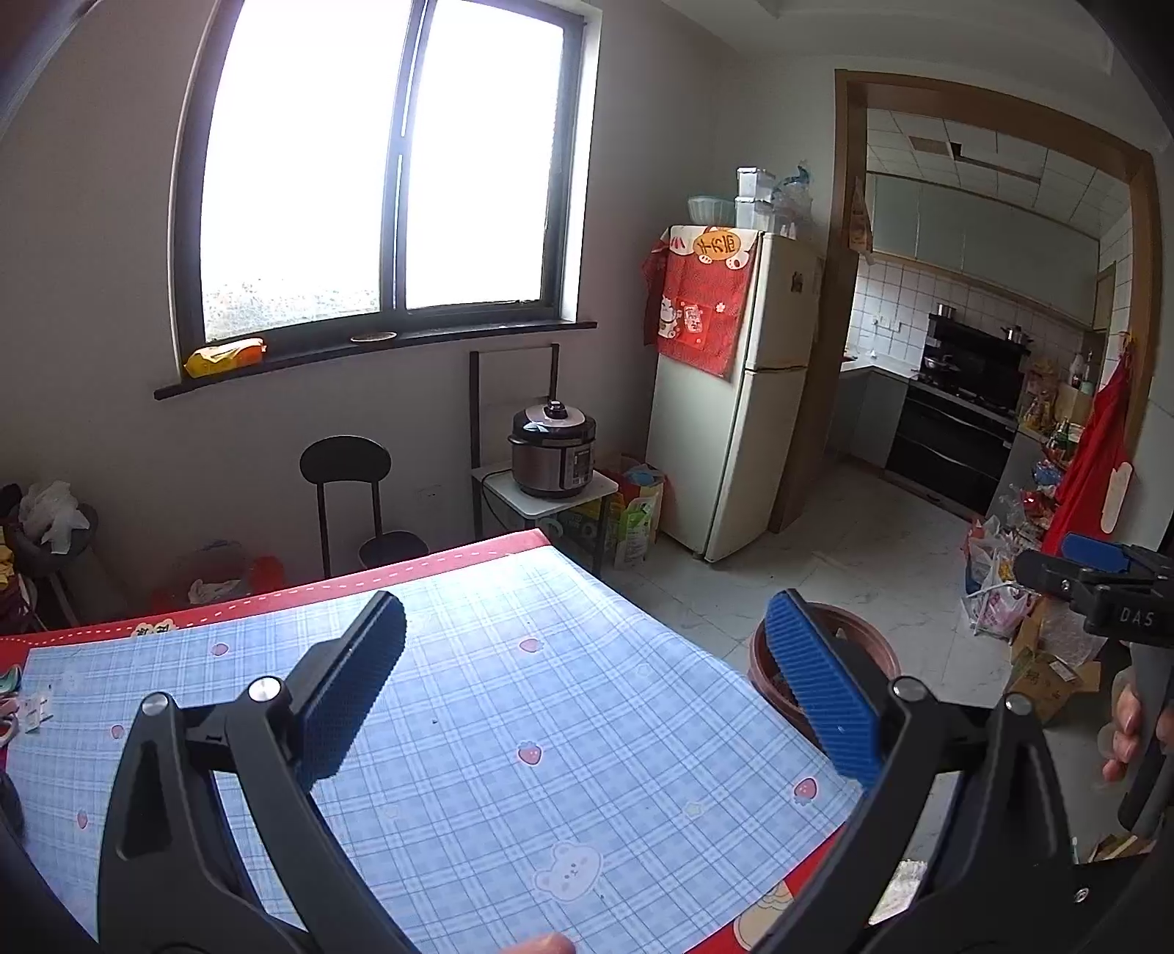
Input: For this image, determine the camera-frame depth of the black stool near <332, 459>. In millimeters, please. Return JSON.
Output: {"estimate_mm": 981}
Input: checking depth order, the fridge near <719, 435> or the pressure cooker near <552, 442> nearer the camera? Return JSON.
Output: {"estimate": "pressure cooker"}
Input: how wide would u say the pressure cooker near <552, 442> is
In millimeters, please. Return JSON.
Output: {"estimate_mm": 255}
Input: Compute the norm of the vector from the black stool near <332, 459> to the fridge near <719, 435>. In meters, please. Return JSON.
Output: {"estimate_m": 1.342}
